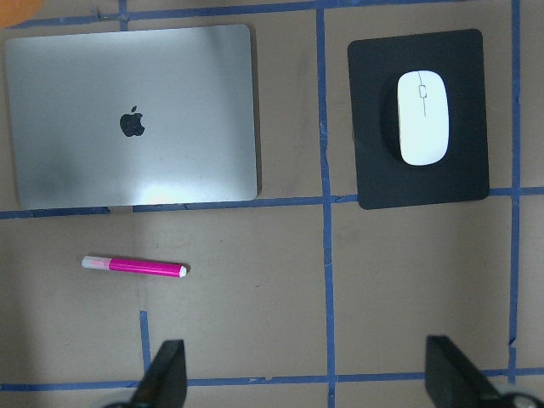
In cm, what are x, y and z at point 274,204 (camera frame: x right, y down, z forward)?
(0.1, -0.1, 49.6)

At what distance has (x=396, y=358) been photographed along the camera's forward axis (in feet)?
1.681

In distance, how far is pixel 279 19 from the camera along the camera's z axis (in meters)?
0.474

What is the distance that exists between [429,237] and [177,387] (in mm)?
429

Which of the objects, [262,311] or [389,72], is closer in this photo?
[389,72]

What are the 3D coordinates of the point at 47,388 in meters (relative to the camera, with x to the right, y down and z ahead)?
(-0.302, 0.245, 0.524)

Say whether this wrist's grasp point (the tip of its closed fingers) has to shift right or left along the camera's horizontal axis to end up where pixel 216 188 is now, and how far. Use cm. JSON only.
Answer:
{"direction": "left", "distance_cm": 8.2}

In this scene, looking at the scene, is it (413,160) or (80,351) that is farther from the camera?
(80,351)

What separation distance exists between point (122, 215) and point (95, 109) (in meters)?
0.134

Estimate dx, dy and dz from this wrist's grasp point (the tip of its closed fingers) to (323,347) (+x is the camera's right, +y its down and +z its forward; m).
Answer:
(0.053, 0.127, 0.353)

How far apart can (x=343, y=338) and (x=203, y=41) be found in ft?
1.349

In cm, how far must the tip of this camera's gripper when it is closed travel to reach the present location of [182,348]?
4.8

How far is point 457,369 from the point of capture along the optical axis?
120mm

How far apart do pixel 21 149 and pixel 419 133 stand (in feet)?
1.596

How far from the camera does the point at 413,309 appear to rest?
0.506 metres

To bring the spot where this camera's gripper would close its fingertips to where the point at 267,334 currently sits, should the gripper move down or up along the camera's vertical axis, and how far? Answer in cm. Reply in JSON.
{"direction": "down", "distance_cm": 11.0}

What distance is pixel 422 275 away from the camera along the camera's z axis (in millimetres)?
501

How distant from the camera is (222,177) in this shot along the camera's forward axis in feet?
1.601

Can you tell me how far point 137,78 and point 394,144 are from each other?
0.325 meters

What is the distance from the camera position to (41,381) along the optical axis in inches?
20.63

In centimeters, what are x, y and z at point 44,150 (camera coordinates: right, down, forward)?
(-28.4, -6.8, 48.9)

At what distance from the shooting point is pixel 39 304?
20.28 inches

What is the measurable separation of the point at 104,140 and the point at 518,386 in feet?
2.020

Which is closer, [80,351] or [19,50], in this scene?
[19,50]

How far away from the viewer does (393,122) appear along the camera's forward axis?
0.484 m
